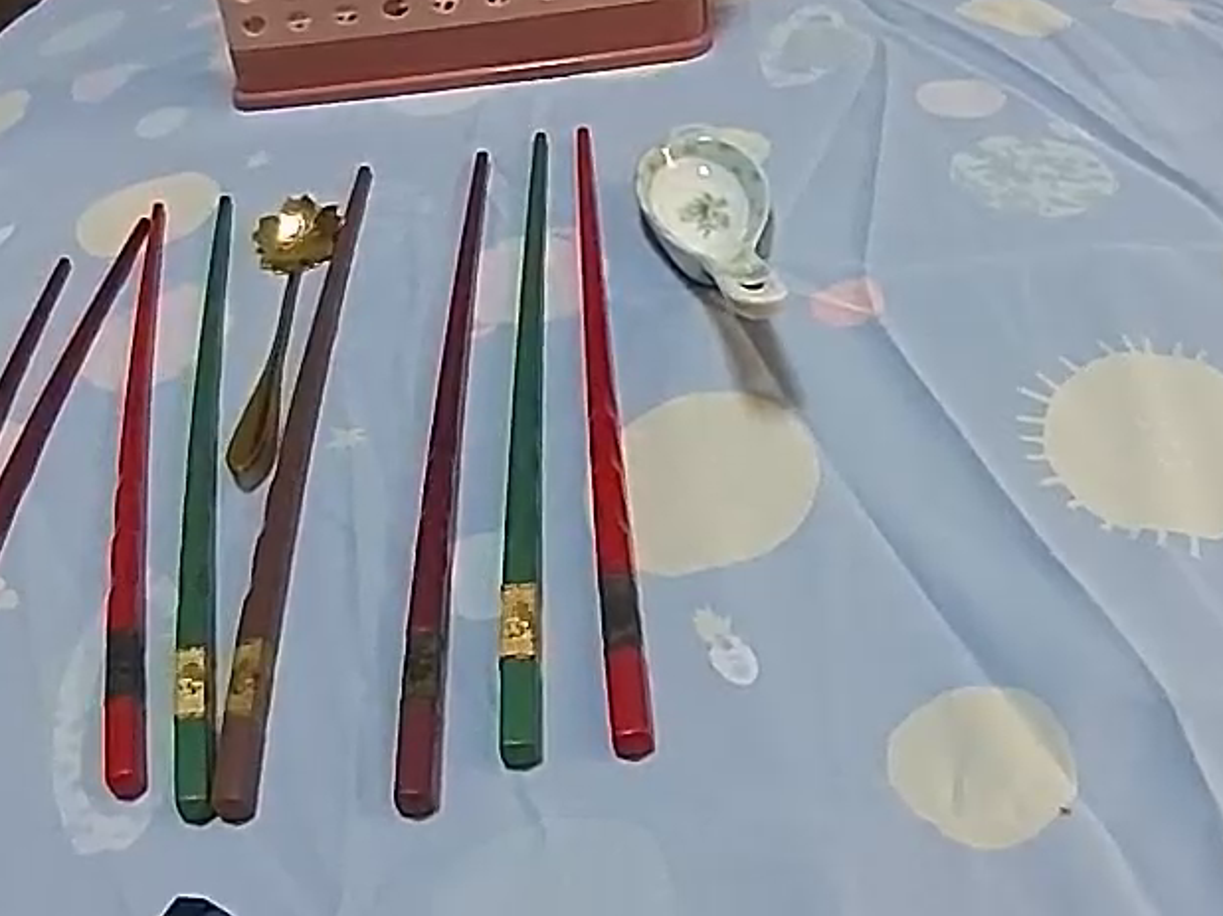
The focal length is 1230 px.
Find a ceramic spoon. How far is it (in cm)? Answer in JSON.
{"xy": [713, 220], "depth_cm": 33.1}
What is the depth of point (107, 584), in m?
0.250
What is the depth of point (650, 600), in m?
0.242
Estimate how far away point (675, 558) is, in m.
0.249
